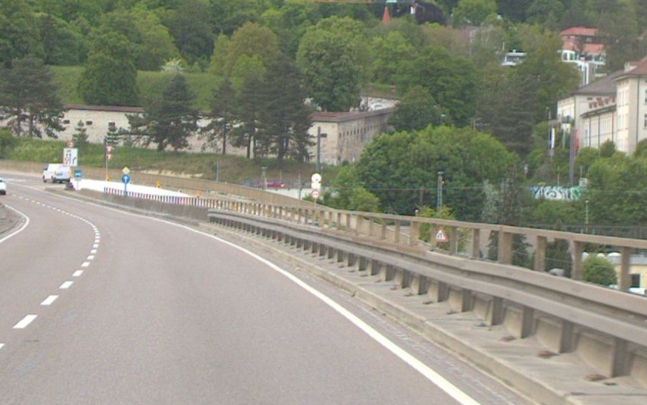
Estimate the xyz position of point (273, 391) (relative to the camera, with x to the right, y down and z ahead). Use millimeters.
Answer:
(-365, 1379, 18996)

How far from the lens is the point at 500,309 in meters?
27.8

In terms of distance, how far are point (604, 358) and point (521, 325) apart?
16.0ft

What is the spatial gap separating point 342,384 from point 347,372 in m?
1.33

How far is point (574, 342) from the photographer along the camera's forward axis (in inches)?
866

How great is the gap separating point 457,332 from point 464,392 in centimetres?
632

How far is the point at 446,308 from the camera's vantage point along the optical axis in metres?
29.2

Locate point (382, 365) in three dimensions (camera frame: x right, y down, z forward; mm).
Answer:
(505, 1379, 22179)

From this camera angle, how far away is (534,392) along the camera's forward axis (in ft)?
62.9

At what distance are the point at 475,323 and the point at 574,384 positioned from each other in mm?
8033

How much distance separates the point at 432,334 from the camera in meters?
26.7

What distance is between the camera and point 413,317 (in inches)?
1177

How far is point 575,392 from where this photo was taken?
683 inches

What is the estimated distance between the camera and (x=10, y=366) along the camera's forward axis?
21.3 meters

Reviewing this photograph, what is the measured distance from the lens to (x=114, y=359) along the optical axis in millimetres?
22576

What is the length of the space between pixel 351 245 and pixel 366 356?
90.0ft

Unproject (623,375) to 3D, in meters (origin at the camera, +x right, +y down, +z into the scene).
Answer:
(2.13, 1.22, 18.46)
